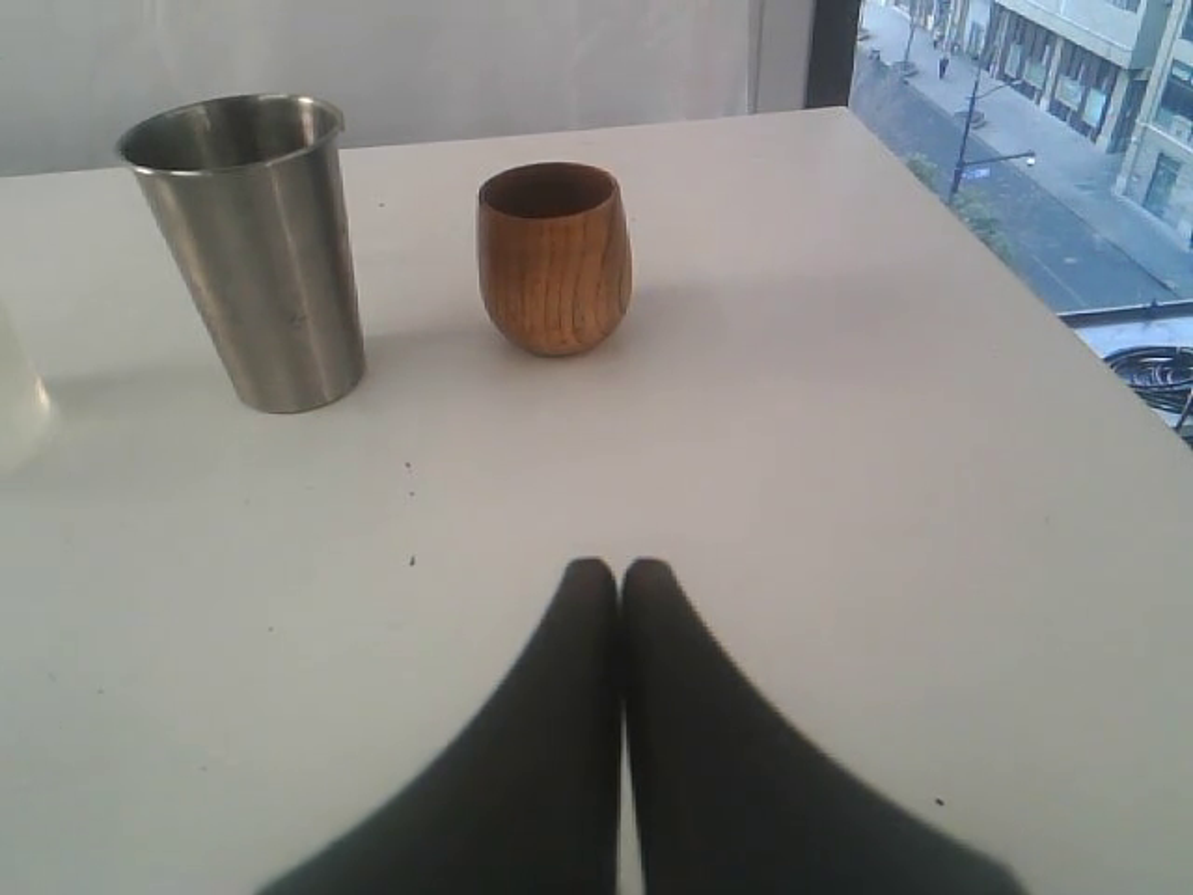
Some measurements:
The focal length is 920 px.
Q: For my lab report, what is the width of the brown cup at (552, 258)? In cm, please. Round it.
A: 8
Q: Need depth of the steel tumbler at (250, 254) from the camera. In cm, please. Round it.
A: 38
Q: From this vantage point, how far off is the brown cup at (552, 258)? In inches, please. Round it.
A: 17
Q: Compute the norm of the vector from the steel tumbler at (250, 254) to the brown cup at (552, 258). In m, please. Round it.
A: 0.13
